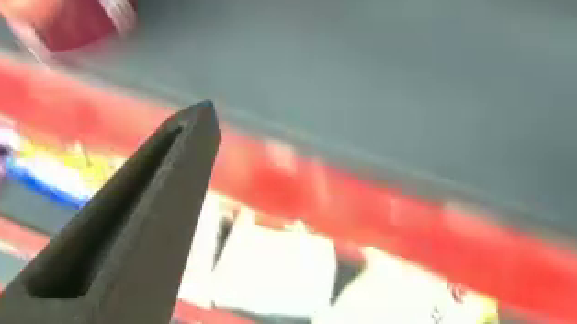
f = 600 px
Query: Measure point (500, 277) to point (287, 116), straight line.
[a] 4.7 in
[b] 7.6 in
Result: a
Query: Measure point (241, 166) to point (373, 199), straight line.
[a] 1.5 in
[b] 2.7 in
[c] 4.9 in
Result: b
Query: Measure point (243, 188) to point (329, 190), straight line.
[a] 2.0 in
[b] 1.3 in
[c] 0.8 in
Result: a
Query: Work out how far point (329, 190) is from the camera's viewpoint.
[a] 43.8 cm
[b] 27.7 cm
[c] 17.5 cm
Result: b
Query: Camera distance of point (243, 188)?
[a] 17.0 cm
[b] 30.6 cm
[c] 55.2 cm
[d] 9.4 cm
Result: b
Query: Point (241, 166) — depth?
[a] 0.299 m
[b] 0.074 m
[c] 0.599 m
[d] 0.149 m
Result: a
